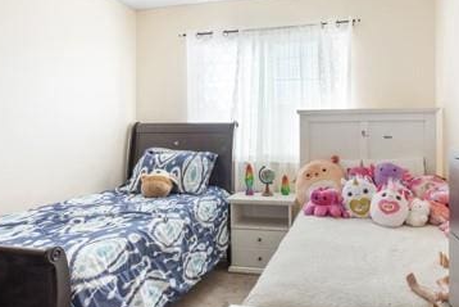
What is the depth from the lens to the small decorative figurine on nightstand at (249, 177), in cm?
307.8
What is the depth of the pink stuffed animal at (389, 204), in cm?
200.6
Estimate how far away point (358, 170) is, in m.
2.566
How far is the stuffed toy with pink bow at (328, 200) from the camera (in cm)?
227.0
